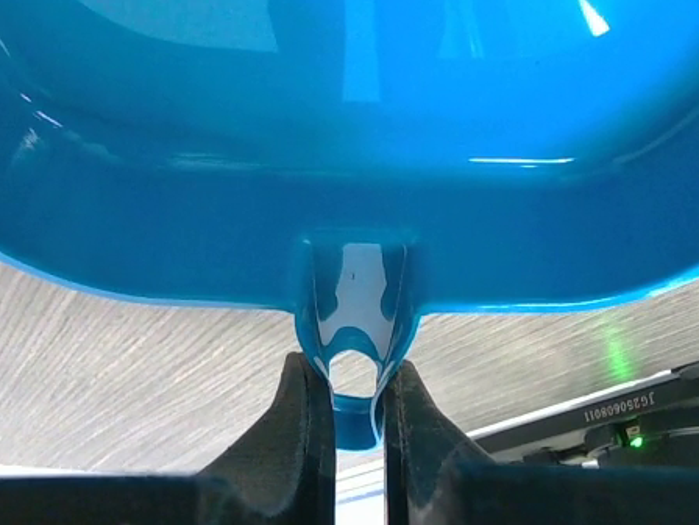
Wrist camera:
the blue dustpan at (372, 103) to the point at (301, 294) straight line = 3.3 centimeters
dist the point at (470, 261) to the point at (384, 102) = 2.9 centimeters
the blue dustpan at (372, 103) distance from viewpoint = 10.0 centimeters
measured depth of the point at (384, 102) = 10.0 centimeters
